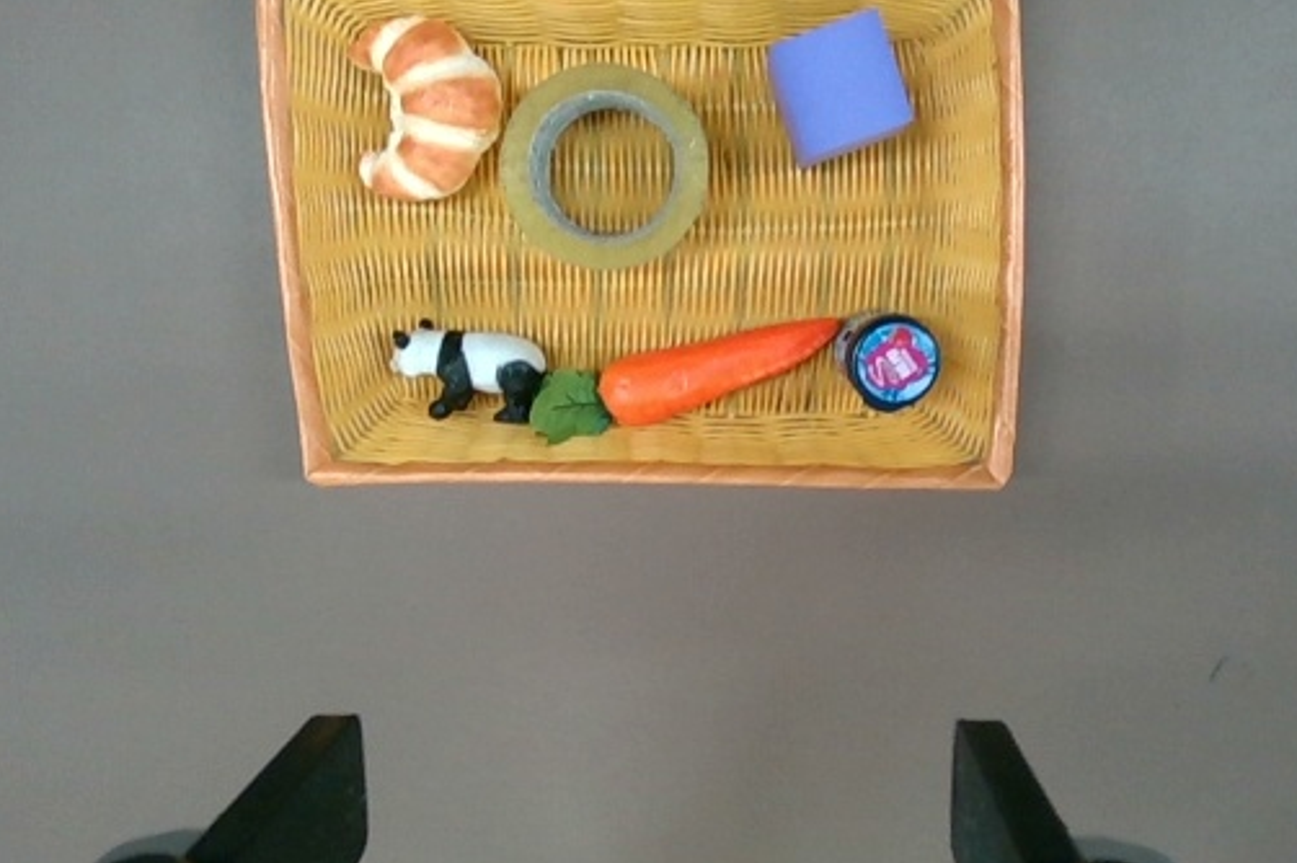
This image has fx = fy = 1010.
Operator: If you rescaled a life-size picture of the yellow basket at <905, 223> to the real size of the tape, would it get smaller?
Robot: yes
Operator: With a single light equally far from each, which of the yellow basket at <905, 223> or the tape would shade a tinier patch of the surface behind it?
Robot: the tape
